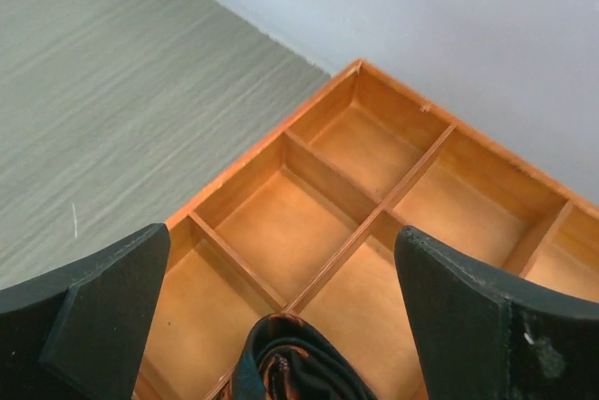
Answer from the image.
Give me the fingertip distance to the wooden tray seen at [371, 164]. I need it in inches. No need to be exact. Digits only.
7

